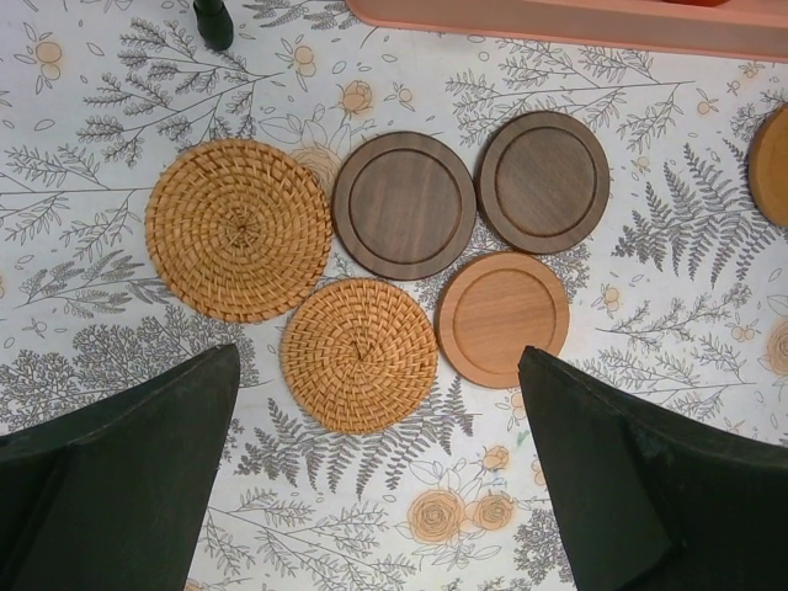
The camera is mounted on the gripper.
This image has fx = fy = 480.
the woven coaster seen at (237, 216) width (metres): 0.107
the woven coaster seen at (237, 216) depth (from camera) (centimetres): 28.2
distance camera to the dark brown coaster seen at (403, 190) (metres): 0.293
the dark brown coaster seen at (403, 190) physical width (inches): 3.4
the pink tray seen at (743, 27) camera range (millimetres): 283
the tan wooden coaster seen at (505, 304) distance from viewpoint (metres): 0.312
